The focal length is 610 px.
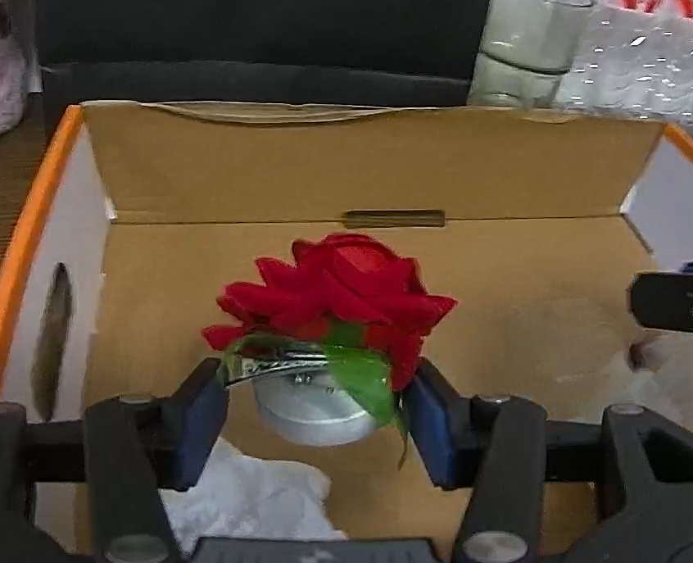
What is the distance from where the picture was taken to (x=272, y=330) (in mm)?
147

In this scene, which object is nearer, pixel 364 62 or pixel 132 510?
pixel 132 510

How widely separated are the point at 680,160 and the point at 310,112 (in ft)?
0.706

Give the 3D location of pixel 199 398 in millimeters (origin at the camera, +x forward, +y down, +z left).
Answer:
(118, 24, 29)

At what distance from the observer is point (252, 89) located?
0.337 metres

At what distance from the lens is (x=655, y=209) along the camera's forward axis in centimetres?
33.8

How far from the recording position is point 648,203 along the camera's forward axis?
0.344 metres

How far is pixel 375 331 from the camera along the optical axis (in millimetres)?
143

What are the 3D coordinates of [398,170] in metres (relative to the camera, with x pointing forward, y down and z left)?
(0.315, -0.058, -0.027)

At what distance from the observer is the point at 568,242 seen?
1.127 feet

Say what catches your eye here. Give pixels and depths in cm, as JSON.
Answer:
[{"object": "red rose", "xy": [338, 299], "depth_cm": 14.1}]

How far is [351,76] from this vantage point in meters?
0.338

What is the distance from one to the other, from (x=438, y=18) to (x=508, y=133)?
7.6 centimetres

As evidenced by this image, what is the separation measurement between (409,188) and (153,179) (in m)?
0.134

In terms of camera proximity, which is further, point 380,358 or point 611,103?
point 611,103

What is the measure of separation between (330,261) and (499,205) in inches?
8.78

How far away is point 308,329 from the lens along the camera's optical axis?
0.144m

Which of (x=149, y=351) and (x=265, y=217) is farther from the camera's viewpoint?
(x=265, y=217)
